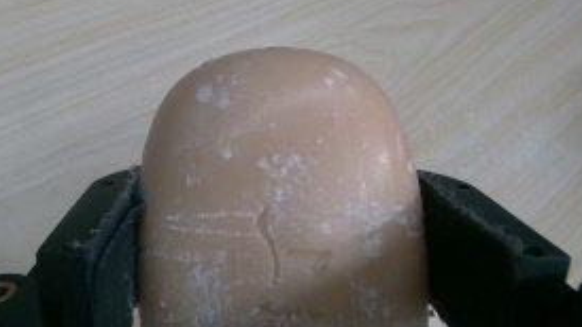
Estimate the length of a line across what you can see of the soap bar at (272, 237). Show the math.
Actual size ≈ 5.3 cm
Edge pixels: (141, 237), (423, 237)
Size in pixels = 423 − 141 = 282 px
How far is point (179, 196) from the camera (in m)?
0.083
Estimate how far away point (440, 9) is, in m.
0.314
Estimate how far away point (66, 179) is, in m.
0.201
